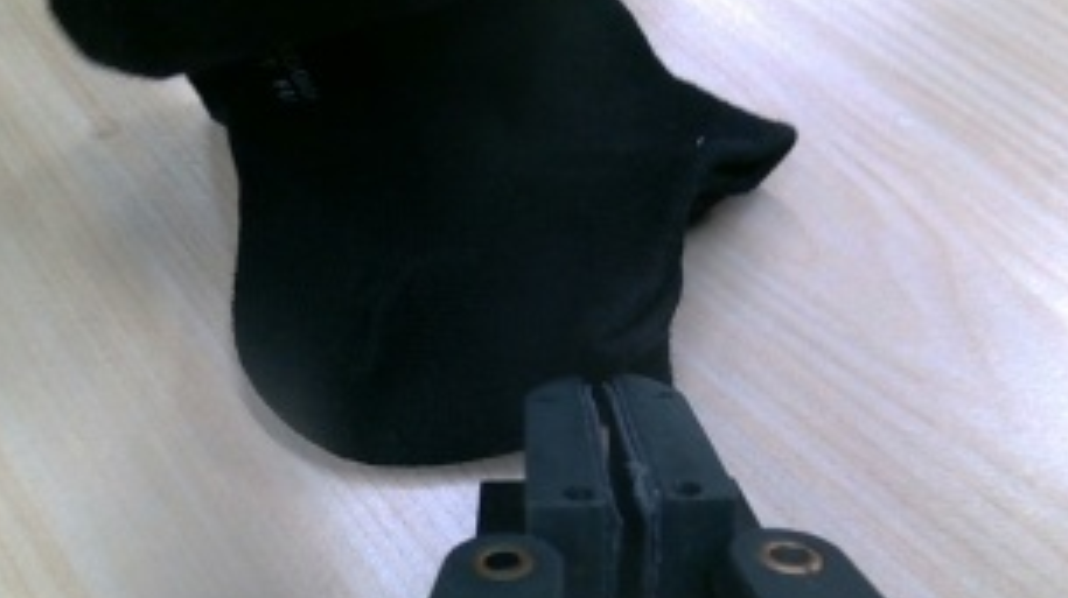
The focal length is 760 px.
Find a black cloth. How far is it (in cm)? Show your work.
Location: (484, 159)
Edge pixels: (236, 299), (767, 122)
Apparent span = sqrt((767 - 236)**2 + (299 - 122)**2) = 560 px
Physical span ~ 10.4 cm
Depth = focal length * physical span / apparent span = 760 * 10.4 / 560 = 14.1 cm
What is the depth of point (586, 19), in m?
0.161
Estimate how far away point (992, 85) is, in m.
0.165
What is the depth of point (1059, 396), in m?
0.127
